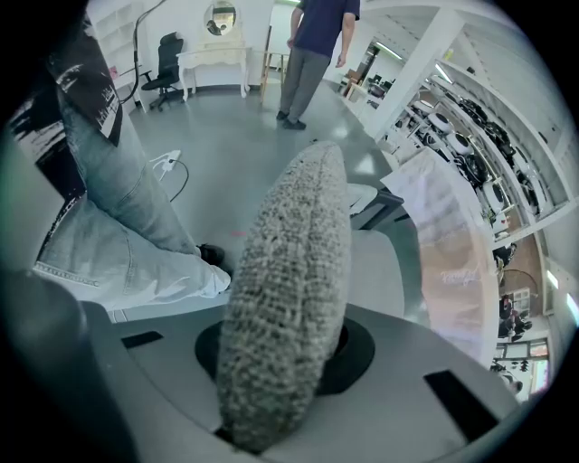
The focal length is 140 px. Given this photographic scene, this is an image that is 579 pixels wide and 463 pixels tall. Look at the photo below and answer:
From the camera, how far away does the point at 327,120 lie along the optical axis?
1697 mm

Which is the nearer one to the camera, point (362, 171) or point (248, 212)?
point (248, 212)

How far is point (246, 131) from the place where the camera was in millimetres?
1235

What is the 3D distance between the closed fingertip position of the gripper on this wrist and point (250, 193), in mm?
962

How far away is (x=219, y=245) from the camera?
31.54 inches

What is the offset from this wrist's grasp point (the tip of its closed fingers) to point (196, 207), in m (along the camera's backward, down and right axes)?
(-0.745, -0.201, -0.633)

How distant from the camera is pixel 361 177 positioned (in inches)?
51.60

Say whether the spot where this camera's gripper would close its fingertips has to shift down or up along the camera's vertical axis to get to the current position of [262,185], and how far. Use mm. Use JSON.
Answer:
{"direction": "up", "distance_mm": 383}

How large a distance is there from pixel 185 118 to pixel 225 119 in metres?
0.556

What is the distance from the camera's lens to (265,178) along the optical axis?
41.27 inches

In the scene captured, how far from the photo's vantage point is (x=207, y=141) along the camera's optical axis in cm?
109.0

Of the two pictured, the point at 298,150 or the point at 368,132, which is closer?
the point at 298,150

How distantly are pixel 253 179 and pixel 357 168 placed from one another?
1.136 m

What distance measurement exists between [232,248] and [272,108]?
192.6cm

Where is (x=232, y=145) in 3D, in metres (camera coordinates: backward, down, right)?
(-1.123, -0.789, -0.518)

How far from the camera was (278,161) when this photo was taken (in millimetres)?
1149

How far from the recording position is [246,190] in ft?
3.201

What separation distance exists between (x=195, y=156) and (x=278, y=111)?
1.284 metres

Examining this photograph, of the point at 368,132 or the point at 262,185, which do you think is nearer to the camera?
the point at 262,185

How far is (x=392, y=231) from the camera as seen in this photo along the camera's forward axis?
1141mm

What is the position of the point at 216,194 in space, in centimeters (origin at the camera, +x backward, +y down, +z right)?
(-91.6, -24.6, -51.9)

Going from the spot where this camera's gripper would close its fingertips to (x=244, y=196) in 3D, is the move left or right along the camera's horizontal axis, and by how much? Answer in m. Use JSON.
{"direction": "left", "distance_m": 0.307}

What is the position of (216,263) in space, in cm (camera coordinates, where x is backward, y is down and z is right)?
(-73.7, 20.6, -41.8)

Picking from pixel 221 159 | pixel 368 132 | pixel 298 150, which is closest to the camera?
pixel 221 159

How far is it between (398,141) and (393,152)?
62.1 cm

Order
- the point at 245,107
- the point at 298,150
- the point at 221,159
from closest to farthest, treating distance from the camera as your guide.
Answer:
the point at 221,159, the point at 298,150, the point at 245,107

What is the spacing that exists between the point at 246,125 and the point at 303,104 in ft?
2.147
